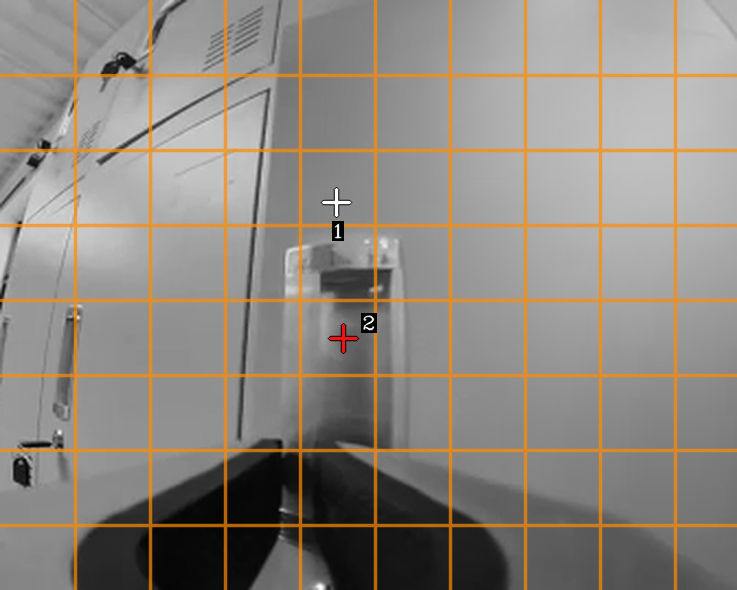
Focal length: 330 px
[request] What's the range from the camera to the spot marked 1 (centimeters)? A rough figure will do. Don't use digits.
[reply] sixteen centimetres
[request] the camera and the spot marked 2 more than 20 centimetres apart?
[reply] no
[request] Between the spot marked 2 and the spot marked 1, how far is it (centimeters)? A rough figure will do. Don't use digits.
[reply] eight centimetres
